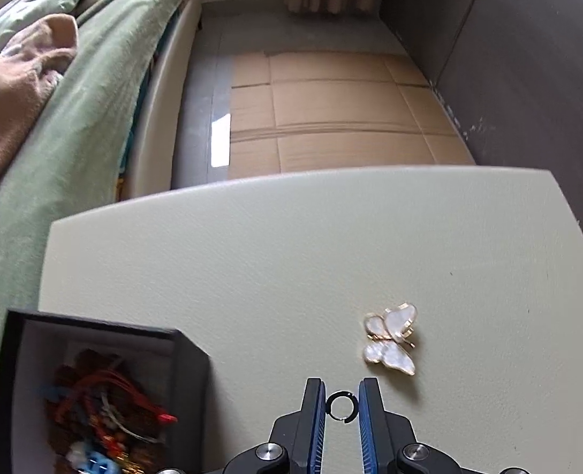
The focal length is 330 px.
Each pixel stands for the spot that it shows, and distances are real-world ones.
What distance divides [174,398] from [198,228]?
0.119 meters

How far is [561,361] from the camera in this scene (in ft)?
0.517

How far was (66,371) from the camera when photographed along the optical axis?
0.140 meters

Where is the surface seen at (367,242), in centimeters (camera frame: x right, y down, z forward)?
(4.7, 0.3, 20.1)

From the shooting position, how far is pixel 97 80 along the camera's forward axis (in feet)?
1.082

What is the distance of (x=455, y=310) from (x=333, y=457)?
0.370 ft

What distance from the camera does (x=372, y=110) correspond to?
93.6 centimetres

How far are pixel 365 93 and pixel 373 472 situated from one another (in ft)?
3.539

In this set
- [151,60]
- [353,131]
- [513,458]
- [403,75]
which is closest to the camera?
[513,458]

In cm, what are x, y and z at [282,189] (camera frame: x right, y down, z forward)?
(-0.6, -3.2, 22.0)

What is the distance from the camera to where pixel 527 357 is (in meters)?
0.161

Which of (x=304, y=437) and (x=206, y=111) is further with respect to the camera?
(x=206, y=111)

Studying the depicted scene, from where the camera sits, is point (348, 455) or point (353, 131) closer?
point (348, 455)

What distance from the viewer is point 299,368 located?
6.43 inches

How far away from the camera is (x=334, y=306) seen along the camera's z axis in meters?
0.180

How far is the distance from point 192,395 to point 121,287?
0.092m

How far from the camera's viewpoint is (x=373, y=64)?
42.70 inches

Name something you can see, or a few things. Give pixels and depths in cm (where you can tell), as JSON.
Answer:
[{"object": "pale table", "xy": [284, 273], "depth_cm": 19.0}, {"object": "black jewelry box", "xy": [85, 423], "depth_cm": 12.5}, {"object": "small dark ring", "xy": [340, 406]}]
